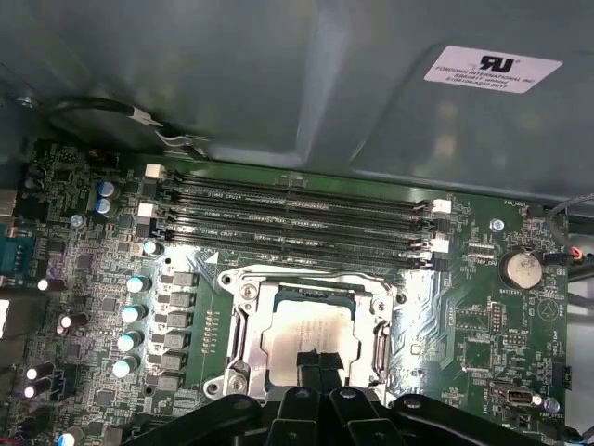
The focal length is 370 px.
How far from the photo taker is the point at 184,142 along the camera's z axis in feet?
0.61

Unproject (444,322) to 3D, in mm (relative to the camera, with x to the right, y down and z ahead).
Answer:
(81, 52, 201)

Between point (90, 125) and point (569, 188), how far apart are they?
0.784ft

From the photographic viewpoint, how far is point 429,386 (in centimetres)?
19.6

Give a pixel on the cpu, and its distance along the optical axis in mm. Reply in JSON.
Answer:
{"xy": [306, 339], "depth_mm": 188}

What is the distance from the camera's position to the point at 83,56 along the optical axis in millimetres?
119

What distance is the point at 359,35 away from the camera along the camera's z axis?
3.61 inches

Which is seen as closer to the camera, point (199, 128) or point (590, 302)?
point (199, 128)

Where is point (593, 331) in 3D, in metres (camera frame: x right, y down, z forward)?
(0.181, 0.063, 0.221)

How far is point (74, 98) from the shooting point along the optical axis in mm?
142

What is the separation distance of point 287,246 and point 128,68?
11.1cm

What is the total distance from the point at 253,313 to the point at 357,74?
0.13 metres

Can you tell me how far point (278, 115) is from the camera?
14.7 cm

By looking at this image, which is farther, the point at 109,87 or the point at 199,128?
the point at 199,128

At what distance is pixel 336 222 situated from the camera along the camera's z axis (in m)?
0.20

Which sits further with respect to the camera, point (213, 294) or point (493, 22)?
point (213, 294)

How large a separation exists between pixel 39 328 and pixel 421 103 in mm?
208

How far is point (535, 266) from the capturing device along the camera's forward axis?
0.663 feet
